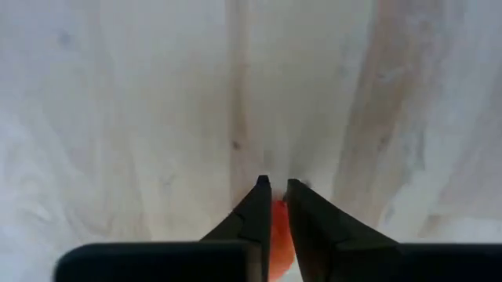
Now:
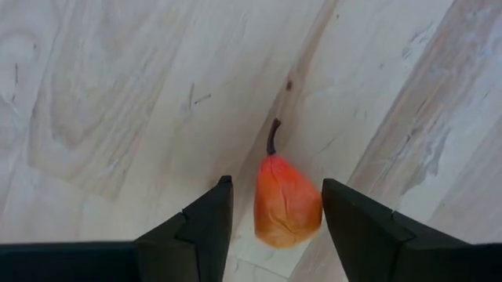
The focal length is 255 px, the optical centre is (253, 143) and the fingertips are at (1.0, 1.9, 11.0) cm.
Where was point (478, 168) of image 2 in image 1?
[475, 152]
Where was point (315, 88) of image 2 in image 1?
[261, 140]
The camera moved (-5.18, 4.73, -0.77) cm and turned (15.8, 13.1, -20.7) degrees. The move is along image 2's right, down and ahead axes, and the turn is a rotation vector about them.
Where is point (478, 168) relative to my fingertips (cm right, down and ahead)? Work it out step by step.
Same point in image 1: (475, 152)
Lens distortion: small
Corrected for the turn = (475, 152) rotated by (-15.8, -13.1, 20.7) degrees = (375, 281)
Parallax in y = 281 − 168 = 113 px
Pixels from centre = 281 − 143 = 138 px
Depth = (focal length × move down − pixels from centre × move ahead) ÷ parallax = (255 × 4.73 − 138 × (-0.77)) ÷ 113 = (1206.15 − (-106.26)) ÷ 113 = 1312.41 ÷ 113 = 11.6 cm
Right of the camera ≈ 10.4 cm
Down from the camera ≈ 1.2 cm
From the fingertips = (right, down, depth) − fingertips = (10.4, 1.2, 11.6) − (1.0, 1.9, 11.0) = (9.4, -0.7, 0.6) cm
Would closing now pinch that exact spot? no
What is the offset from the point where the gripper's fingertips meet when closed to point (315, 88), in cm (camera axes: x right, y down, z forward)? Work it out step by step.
Same point in image 1: (261, 140)
Lens distortion: small
Corrected for the turn = (261, 140) rotated by (-15.8, -13.1, 20.7) degrees = (190, 204)
Parallax in x = 190 − 315 = -125 px
Pixels from centre = 190 − 253 = -63 px
Depth = (focal length × move right − pixels from centre × move ahead) ÷ parallax = (255 × (-5.18) − (-63) × (-0.77)) ÷ (-125) = (-1320.9 − 48.51) ÷ (-125) = -1369.41 ÷ (-125) = 11.0 cm
Right of the camera = (x − centre x) × depth ÷ focal length = (315 − 253) × 11.0 ÷ 255 = 2.7 cm
Down from the camera = (y − centre y) × depth ÷ focal length = (88 − 143) × 11.0 ÷ 255 = -2.4 cm
From the fingertips = (right, down, depth) − fingertips = (2.7, -2.4, 11.0) − (1.0, 1.9, 11.0) = (1.7, -4.3, 0.0) cm
Would closing now pinch that exact spot? no
